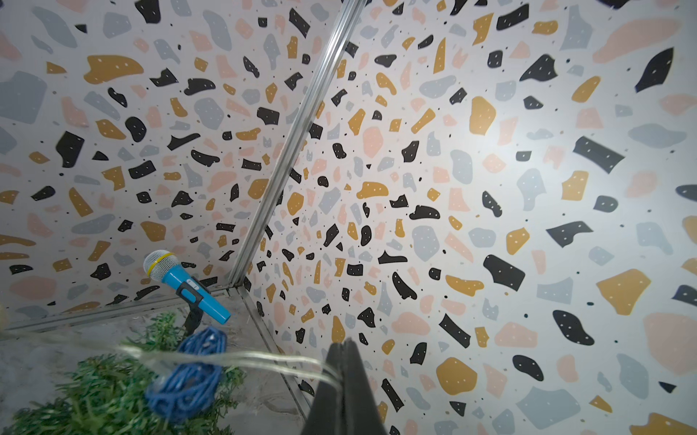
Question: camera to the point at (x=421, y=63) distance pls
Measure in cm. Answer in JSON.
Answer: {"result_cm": 47.4}

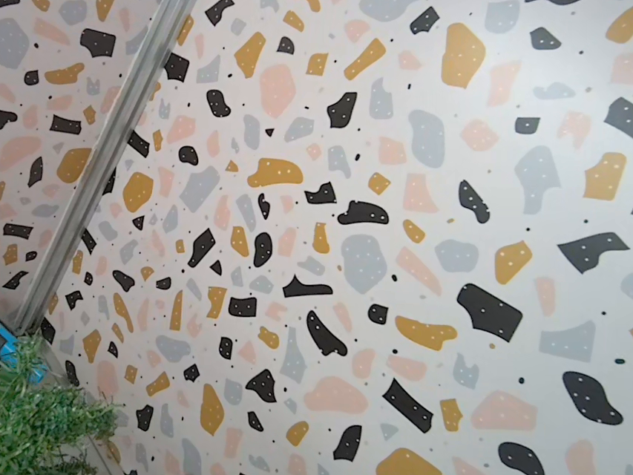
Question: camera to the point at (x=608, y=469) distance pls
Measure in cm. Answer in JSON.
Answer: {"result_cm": 52.2}

